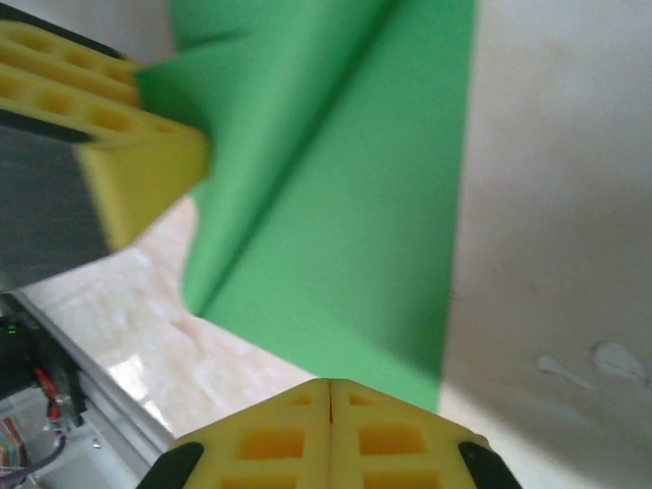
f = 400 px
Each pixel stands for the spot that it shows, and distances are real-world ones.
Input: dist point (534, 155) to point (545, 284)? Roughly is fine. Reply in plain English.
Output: The actual distance between point (534, 155) and point (545, 284) is close to 25 millimetres.
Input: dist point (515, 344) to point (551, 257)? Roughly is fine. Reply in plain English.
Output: The actual distance between point (515, 344) and point (551, 257) is close to 21 millimetres.
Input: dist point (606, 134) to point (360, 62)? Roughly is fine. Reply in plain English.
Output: The actual distance between point (606, 134) and point (360, 62) is close to 51 millimetres.
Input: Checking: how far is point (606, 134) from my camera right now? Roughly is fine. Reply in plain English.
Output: Relative to the camera, point (606, 134) sits at a depth of 65 millimetres.
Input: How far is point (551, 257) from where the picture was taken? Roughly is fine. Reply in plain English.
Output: Point (551, 257) is at a depth of 75 millimetres.
